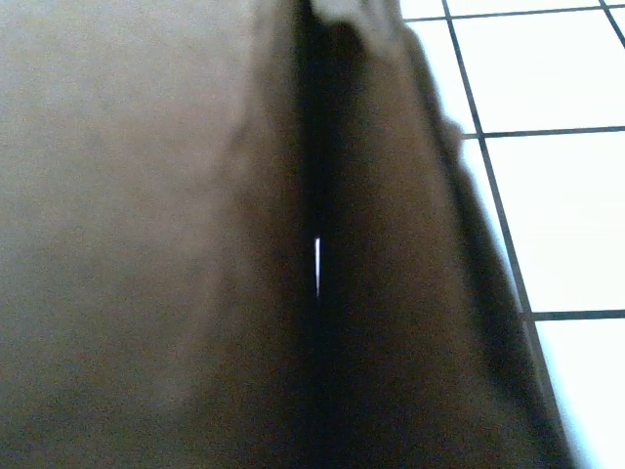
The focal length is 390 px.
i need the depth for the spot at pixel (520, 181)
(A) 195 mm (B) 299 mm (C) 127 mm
A
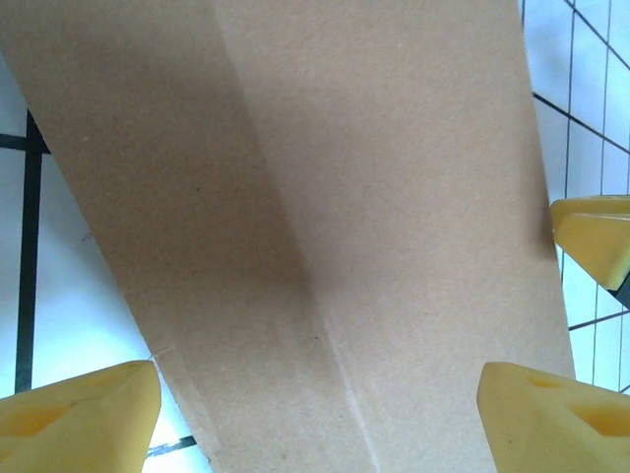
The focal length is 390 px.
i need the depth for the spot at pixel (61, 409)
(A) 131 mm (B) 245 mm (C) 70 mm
C
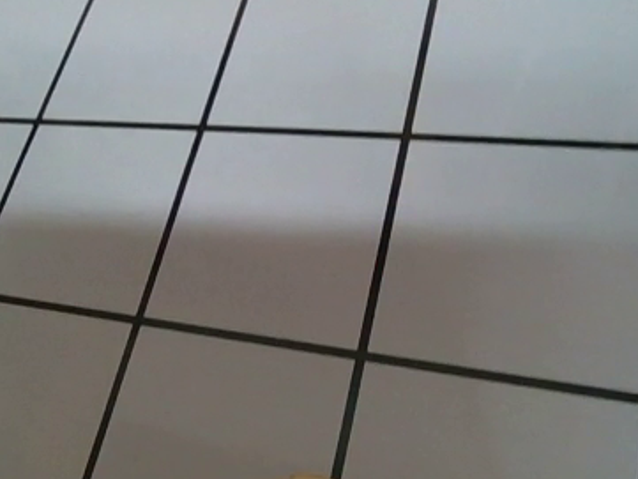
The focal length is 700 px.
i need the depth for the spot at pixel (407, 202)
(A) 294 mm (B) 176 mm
A
